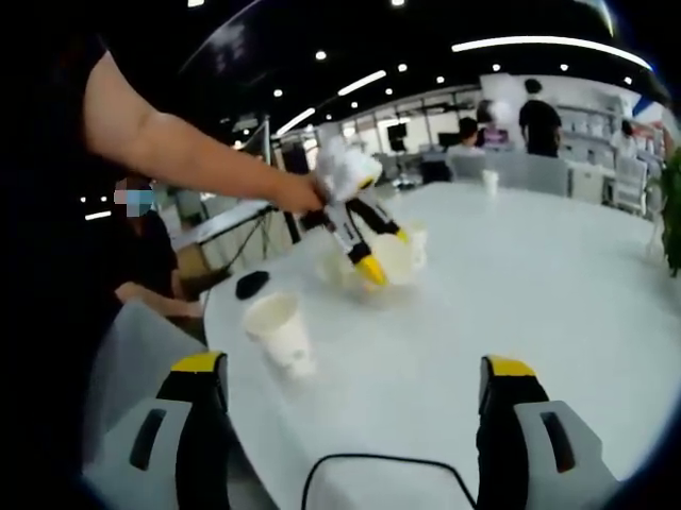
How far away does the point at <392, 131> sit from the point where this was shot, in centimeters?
Around 411.7 cm

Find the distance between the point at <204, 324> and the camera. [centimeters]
Around 39.6 cm

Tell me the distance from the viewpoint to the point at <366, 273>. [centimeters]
Around 29.6 cm

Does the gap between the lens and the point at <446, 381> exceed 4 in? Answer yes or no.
Yes

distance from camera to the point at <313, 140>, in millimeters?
Around 5161 mm

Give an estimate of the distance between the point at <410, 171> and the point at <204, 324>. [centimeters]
Around 551.6 cm

